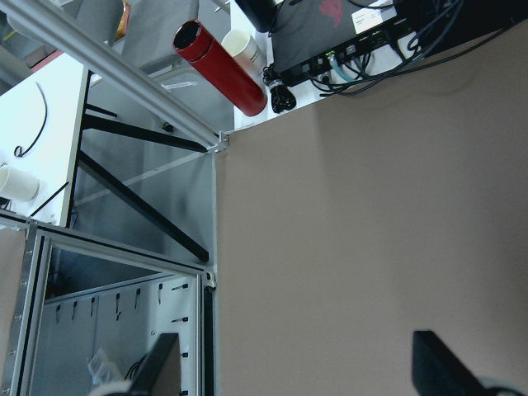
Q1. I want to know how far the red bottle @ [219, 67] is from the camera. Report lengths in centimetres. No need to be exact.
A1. Roughly 65 cm.

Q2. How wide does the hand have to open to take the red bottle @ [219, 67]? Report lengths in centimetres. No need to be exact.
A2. Just about 6 cm.

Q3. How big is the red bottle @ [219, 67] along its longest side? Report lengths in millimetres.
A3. It's about 210 mm long.

